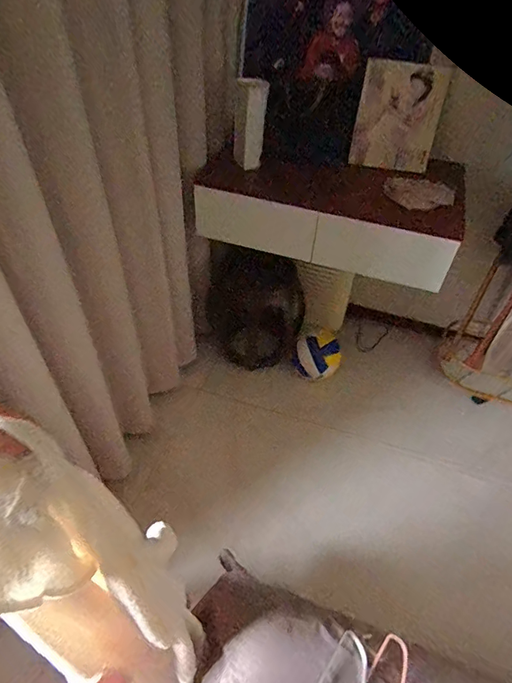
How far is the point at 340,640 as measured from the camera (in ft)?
2.165

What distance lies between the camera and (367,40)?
4.071ft

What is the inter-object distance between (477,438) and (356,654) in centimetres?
121.9

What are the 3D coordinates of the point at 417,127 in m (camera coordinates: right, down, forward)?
(0.510, -0.674, 1.349)

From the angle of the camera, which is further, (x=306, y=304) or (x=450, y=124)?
(x=306, y=304)

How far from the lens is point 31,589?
0.347m

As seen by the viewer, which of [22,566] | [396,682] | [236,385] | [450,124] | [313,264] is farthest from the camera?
[236,385]

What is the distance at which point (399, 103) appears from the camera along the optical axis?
1.319m

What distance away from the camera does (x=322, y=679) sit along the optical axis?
62.8 centimetres

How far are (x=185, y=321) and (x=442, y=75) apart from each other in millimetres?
1124

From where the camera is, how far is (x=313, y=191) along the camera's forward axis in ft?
4.891

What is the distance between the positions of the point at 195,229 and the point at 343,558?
1326mm

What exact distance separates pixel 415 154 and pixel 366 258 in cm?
36.1

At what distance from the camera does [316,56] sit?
1.289m

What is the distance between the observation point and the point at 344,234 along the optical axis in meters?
1.462

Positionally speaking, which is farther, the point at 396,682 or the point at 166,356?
the point at 166,356

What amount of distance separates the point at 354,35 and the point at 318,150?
323mm

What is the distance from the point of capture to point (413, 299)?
1700 mm

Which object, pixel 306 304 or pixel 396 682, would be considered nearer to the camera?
pixel 396 682

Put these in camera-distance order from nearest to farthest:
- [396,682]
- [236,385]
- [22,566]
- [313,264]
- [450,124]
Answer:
[22,566] < [396,682] < [450,124] < [313,264] < [236,385]

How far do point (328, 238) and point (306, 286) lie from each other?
0.215 metres

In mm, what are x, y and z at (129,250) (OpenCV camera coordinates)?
(-315, -226, 1065)

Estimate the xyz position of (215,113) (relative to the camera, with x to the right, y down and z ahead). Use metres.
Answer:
(-0.118, -0.656, 1.232)
